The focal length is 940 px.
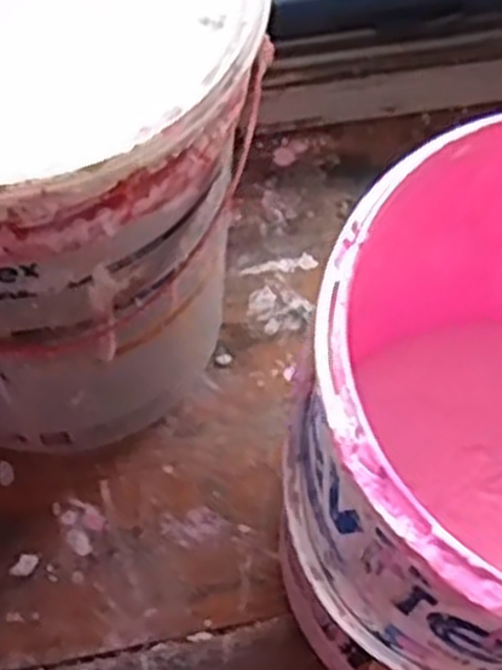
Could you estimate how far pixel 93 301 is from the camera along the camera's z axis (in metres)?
0.346

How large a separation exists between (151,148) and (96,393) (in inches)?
5.78

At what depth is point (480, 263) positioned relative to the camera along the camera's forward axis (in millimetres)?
379

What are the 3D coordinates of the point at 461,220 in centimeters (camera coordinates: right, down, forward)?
(7.5, -3.9, 35.2)

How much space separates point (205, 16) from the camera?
318 mm

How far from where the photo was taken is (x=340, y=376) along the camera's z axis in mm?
269

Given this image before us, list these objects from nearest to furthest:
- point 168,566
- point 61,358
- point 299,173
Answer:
point 61,358 < point 168,566 < point 299,173

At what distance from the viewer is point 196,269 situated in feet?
1.268

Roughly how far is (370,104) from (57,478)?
0.267 meters

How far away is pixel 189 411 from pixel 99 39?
7.70 inches

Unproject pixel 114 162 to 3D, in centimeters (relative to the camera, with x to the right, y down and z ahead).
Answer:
(-3.9, -4.8, 28.1)

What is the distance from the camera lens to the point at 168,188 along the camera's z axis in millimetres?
317

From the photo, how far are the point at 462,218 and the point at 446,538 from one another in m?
0.146

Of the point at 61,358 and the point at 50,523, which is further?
the point at 50,523

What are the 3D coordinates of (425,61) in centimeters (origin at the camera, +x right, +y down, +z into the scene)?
(9.3, -14.4, 54.1)

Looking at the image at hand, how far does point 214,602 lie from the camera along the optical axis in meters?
0.413

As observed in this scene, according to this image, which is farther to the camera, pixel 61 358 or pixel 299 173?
pixel 299 173

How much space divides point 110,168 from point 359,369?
0.153m

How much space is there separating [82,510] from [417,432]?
15.8 cm

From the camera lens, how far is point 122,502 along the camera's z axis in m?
0.434

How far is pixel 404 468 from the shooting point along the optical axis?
386mm

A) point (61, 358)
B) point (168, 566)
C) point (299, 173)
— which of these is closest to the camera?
point (61, 358)

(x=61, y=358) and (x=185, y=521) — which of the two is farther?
(x=185, y=521)
